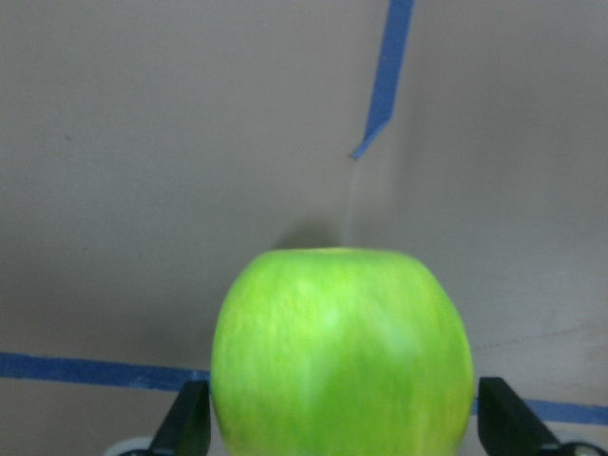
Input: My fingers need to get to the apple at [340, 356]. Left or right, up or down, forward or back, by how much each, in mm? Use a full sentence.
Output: The end effector reaches the apple at [340, 356] with its fingertips after moving 2 mm left, 23 mm up and 26 mm back.
